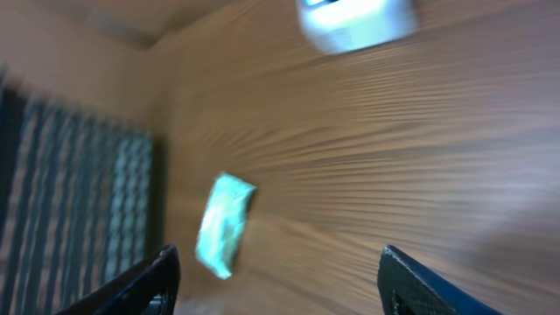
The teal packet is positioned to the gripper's left.
